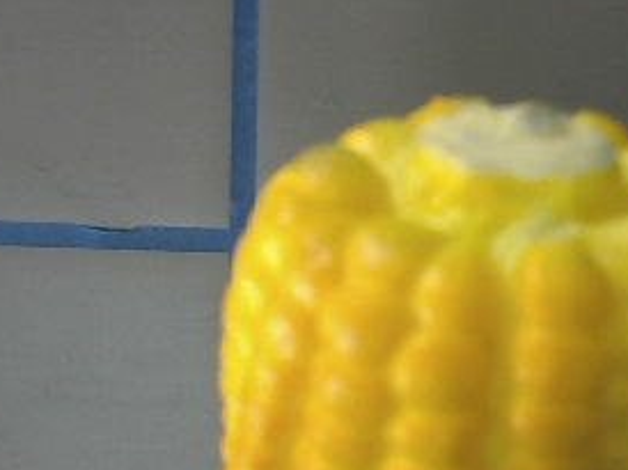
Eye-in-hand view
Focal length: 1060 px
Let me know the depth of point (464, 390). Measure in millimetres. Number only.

87

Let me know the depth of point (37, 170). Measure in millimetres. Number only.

421

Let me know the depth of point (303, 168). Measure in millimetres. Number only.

100

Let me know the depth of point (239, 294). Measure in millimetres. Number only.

100

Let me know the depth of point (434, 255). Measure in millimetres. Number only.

90

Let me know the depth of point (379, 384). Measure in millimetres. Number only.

89

